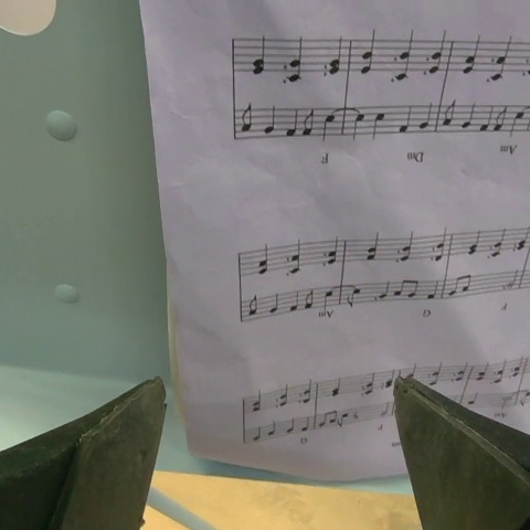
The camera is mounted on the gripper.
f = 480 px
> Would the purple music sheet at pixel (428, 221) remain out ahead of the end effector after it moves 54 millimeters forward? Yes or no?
no
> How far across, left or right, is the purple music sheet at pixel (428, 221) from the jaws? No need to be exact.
right by 43 millimeters
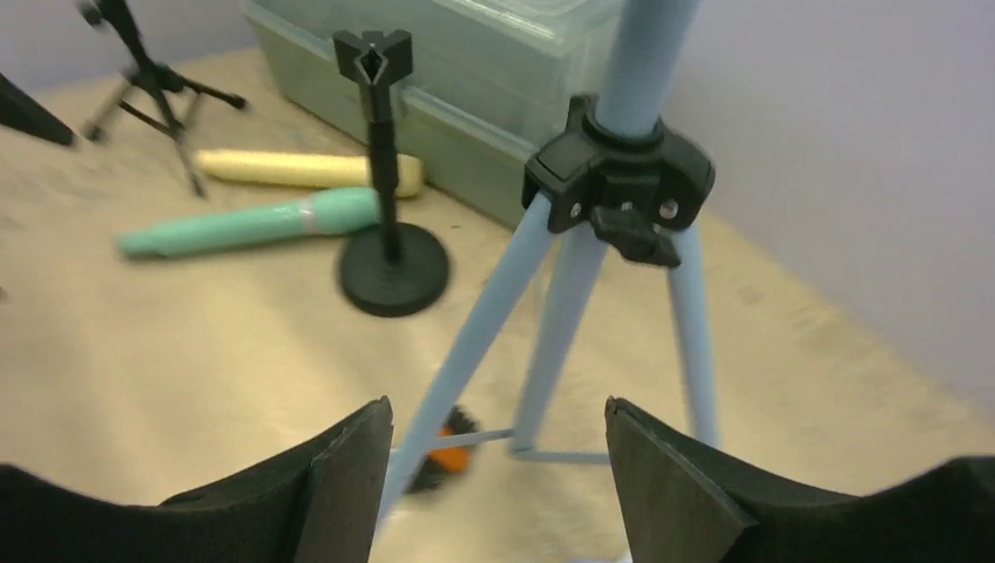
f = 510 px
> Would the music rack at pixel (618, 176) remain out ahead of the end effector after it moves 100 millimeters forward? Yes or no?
no
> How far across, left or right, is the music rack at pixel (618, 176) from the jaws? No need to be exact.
right by 38 millimeters
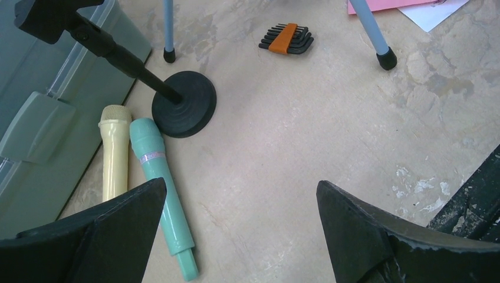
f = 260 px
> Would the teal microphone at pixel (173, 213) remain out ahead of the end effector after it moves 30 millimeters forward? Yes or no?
yes
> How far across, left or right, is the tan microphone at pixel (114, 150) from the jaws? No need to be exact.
left by 203 millimeters
